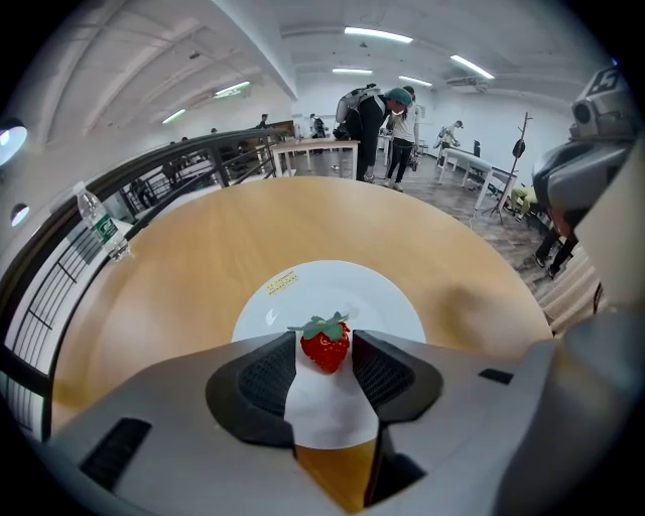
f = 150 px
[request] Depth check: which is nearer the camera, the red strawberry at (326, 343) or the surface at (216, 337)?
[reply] I'd say the red strawberry at (326, 343).
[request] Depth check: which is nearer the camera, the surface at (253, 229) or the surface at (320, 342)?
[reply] I'd say the surface at (320, 342).
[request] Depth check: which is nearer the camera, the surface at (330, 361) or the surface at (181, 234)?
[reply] I'd say the surface at (330, 361).
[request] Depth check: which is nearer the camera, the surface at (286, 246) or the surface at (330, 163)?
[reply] I'd say the surface at (286, 246).
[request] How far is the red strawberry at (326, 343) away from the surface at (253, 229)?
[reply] Somewhere around 8 inches.
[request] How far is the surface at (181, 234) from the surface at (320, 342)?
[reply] Close to 14 inches.
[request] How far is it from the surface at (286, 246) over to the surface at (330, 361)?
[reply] roughly 6 inches
